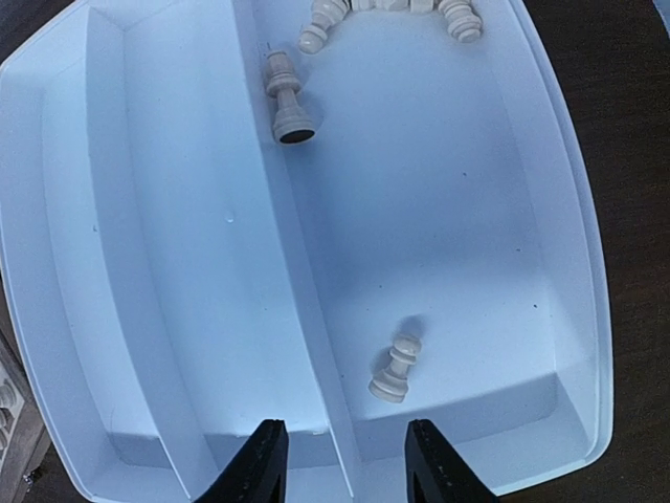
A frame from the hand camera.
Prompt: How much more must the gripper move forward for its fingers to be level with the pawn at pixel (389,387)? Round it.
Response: 4 cm more.

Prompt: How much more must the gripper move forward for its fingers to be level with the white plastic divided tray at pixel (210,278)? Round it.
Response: 7 cm more.

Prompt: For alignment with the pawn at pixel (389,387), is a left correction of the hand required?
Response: no

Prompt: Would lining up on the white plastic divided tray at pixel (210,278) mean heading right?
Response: no

